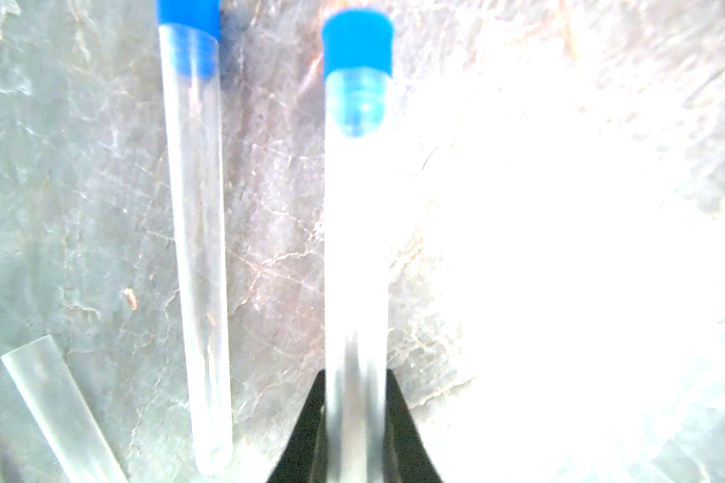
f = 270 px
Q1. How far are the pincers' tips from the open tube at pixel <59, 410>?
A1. 154 millimeters

